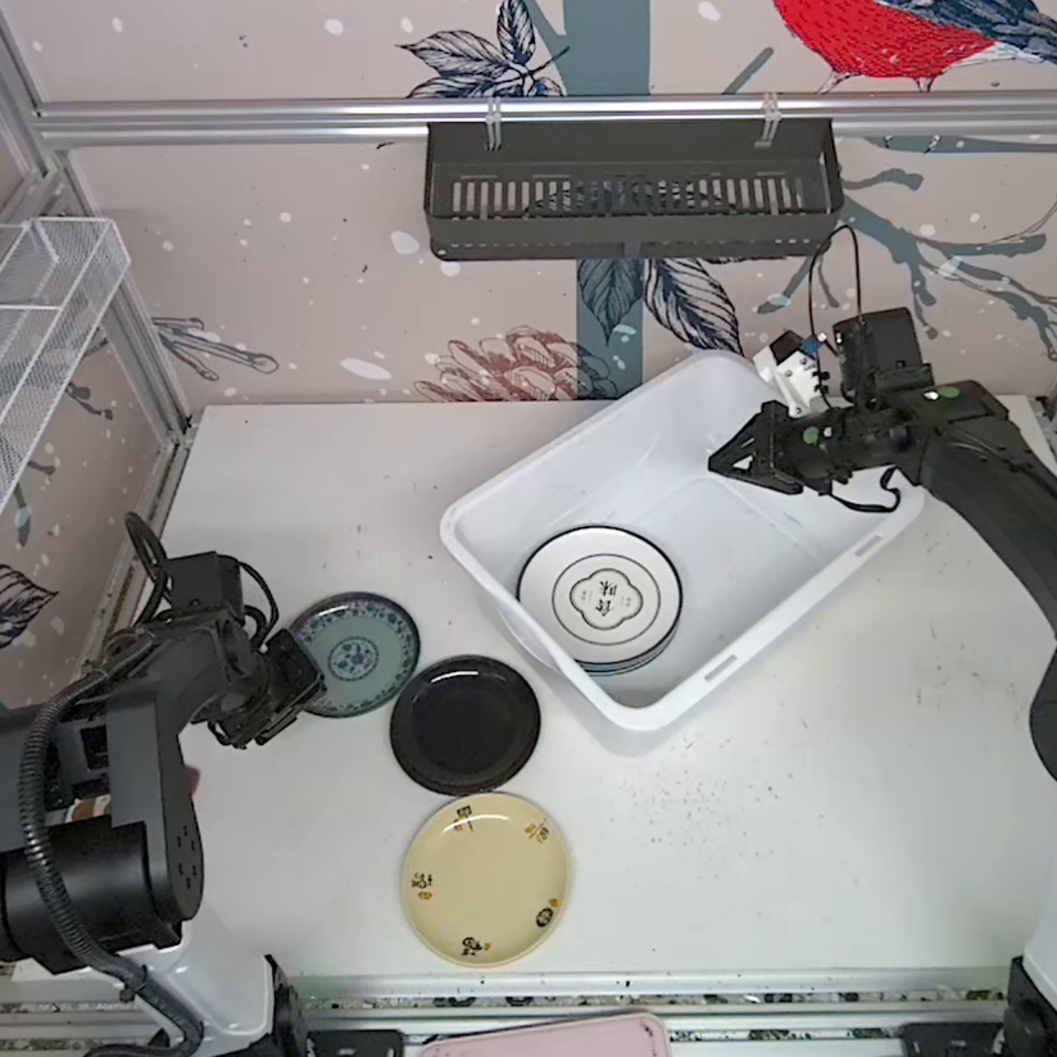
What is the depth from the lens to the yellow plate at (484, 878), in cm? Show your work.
Real span ≈ 15.5 cm
Opposite edges: (399, 878), (570, 878)
Span in the image = 570 - 399 = 171 px
Focal length ≈ 930 px
Distance from the camera = focal length * real span / span in the image = 930 * 15.5 / 171 = 84.3 cm
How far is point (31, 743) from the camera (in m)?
0.486
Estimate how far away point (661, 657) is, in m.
0.976
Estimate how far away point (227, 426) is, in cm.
124.2
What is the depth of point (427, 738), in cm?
93.3
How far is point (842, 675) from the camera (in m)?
0.992
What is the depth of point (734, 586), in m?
1.057
